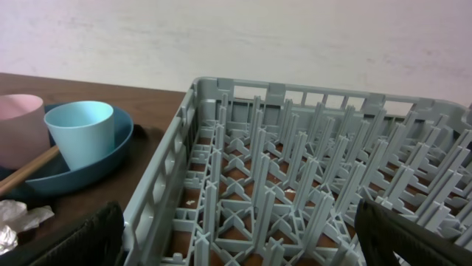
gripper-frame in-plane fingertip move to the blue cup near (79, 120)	Left: 21 cm / down: 5 cm.
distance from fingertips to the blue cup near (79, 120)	31 cm.
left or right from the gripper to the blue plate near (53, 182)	Left.
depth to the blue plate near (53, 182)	26 cm.
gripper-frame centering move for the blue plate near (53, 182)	Left: 20 cm / down: 9 cm.
